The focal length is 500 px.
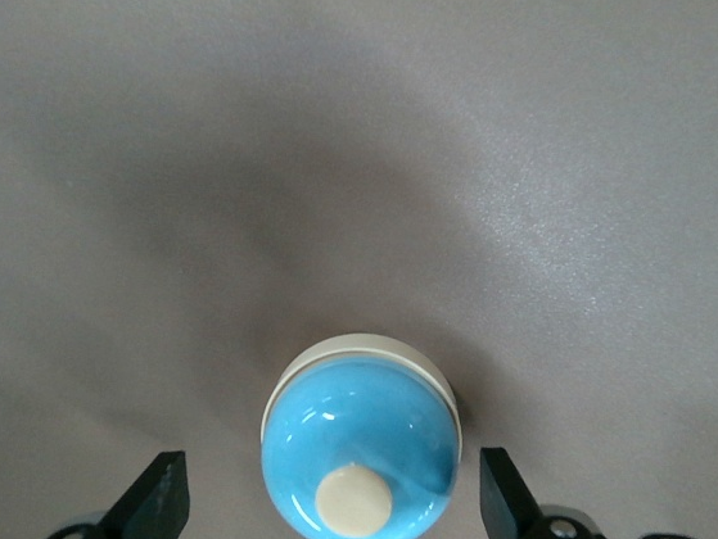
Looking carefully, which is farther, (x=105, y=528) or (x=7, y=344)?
(x=7, y=344)

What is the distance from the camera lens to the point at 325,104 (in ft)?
0.482

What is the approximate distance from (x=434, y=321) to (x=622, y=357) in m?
0.060

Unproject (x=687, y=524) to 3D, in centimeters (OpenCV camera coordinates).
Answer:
(11.0, 8.5, 16.1)

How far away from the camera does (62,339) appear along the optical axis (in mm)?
167

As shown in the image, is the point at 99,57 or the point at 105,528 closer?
the point at 105,528

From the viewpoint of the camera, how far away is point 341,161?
14.9cm

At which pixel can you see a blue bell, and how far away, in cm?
(361, 466), 12.5 cm

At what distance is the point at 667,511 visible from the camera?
16.1 centimetres

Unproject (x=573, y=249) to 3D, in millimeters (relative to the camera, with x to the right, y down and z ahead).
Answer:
(65, -6, 148)

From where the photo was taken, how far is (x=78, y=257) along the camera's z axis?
16.1 centimetres

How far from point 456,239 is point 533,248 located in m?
0.023

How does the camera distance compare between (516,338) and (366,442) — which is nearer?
(366,442)

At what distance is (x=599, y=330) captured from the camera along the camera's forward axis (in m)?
0.152

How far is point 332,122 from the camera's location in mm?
148

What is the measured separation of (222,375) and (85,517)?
0.075m

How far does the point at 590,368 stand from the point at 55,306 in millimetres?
175

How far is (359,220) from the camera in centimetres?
15.2
